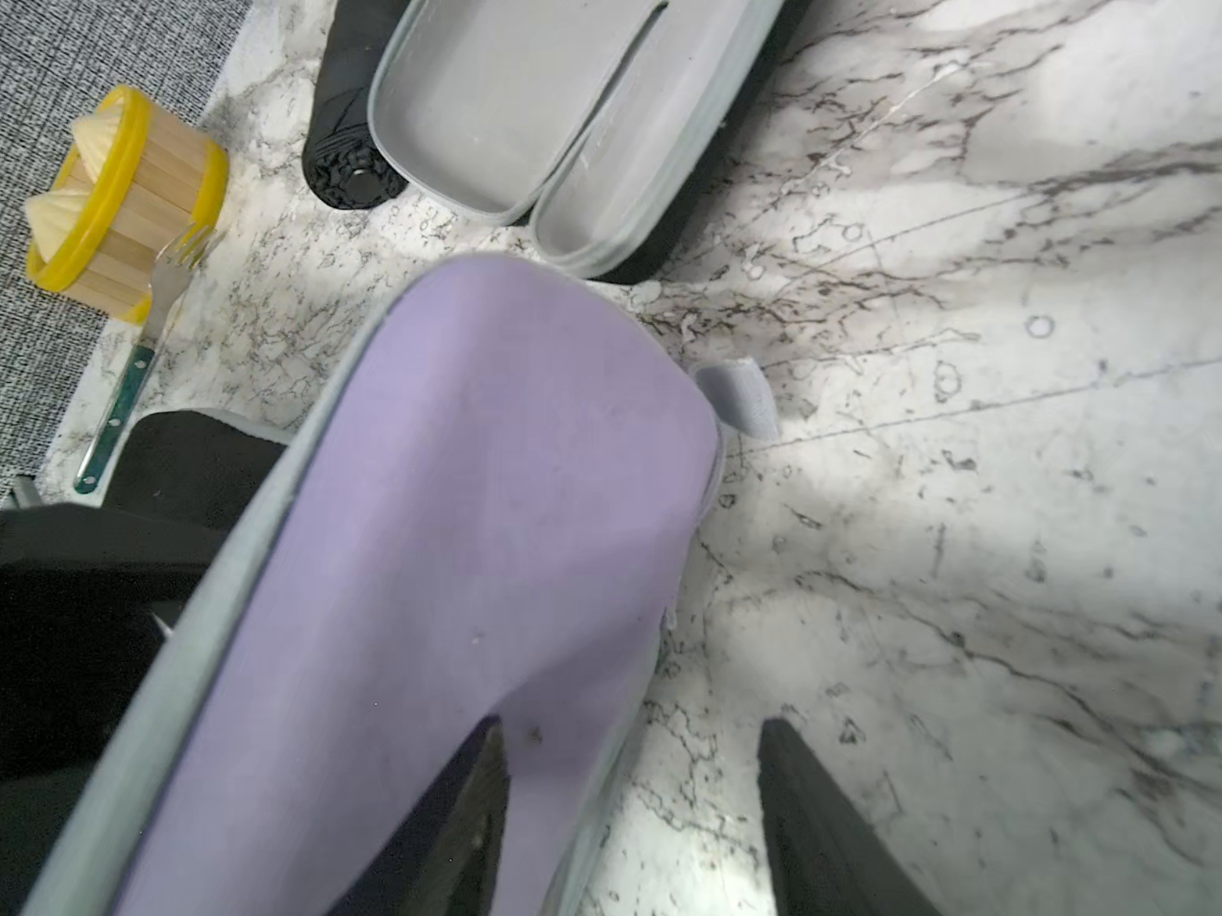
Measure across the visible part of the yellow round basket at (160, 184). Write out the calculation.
True size ~ 15.4 cm
Edge pixels: (69, 296), (183, 123)
Size in the image = sqrt((183 - 69)**2 + (296 - 123)**2) = 207 px
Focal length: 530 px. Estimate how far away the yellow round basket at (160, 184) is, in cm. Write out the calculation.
Depth = focal length * true size / size in the image = 530 * 15.4 / 207 = 39.4 cm
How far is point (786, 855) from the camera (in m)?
0.083
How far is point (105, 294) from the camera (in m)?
0.413
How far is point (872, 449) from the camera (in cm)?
14.0
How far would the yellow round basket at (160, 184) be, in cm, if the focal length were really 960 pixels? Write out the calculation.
Depth = focal length * true size / size in the image = 960 * 15.4 / 207 = 71.4 cm
